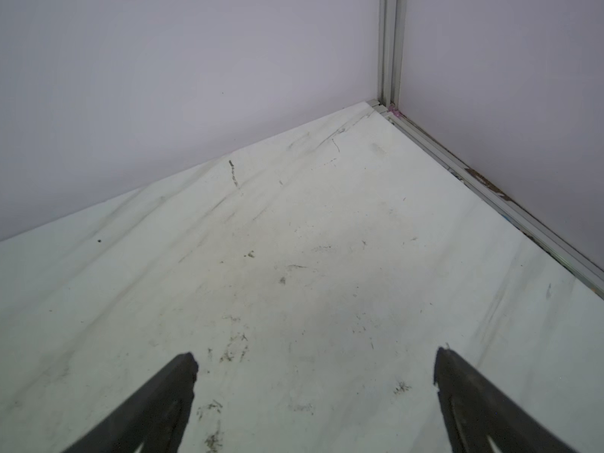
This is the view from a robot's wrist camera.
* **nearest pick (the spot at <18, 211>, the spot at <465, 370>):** the spot at <465, 370>
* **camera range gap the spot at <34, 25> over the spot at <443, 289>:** 59 mm
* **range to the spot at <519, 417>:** 60 mm
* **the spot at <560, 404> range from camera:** 181 mm
